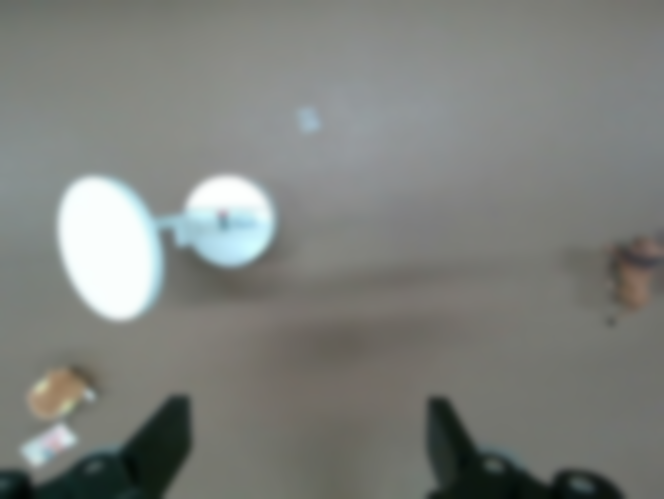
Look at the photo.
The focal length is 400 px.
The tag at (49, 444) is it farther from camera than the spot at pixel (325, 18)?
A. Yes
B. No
A
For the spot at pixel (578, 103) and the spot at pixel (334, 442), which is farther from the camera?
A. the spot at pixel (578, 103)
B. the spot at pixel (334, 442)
B
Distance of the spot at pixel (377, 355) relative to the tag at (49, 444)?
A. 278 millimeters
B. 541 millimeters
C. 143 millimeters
B
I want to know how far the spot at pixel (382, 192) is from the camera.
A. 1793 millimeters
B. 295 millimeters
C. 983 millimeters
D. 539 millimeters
D
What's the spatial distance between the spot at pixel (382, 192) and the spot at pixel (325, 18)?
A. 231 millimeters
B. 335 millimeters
A
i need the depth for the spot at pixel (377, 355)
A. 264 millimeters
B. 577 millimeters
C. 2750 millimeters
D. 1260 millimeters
B
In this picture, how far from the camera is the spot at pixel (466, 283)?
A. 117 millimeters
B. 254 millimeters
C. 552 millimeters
C
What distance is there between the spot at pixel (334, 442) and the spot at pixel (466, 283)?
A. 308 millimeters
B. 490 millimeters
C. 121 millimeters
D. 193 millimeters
A
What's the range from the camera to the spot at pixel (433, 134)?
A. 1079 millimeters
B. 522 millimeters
B
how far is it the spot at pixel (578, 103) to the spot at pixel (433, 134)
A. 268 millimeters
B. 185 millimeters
B
